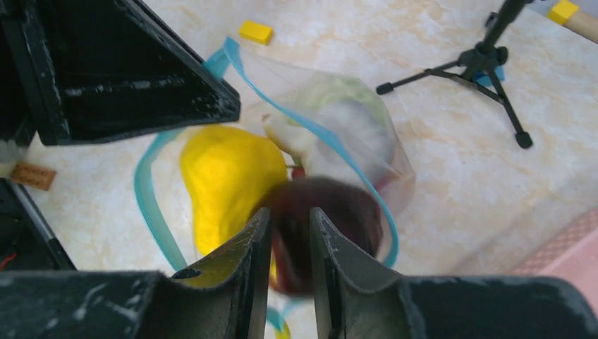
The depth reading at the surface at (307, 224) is 6 inches.
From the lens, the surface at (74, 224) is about 17 inches away.
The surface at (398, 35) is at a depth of 18 inches.
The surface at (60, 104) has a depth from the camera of 4 inches.
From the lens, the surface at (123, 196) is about 17 inches away.
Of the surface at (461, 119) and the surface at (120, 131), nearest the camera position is the surface at (120, 131).
